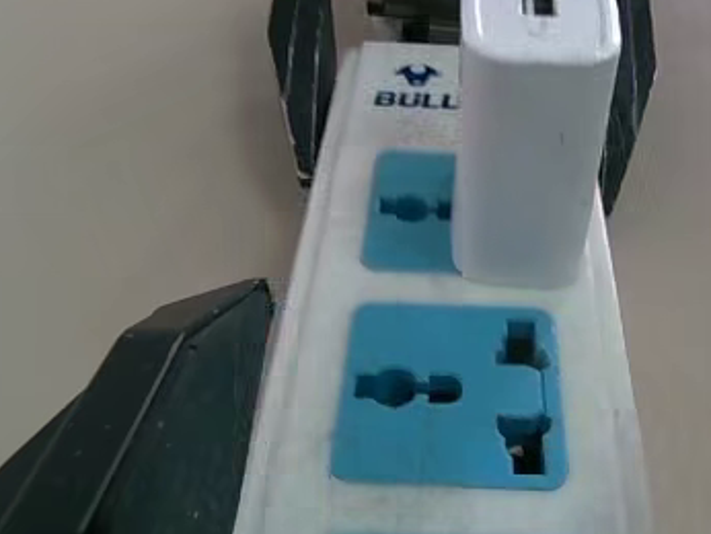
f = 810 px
The z-distance from the camera to the point at (x=483, y=44) is 10cm.
The estimated depth of the point at (x=235, y=415) from the camera is 9cm.
From the lens, the point at (x=393, y=25) is about 25cm away.
The vector from the point at (x=520, y=364) to the point at (x=393, y=25) has a length of 15cm.
Checking the point at (x=510, y=198) against the point at (x=418, y=107), the one with less depth is the point at (x=510, y=198).
Relative to the camera, the point at (x=520, y=364) sits at a depth of 13cm.
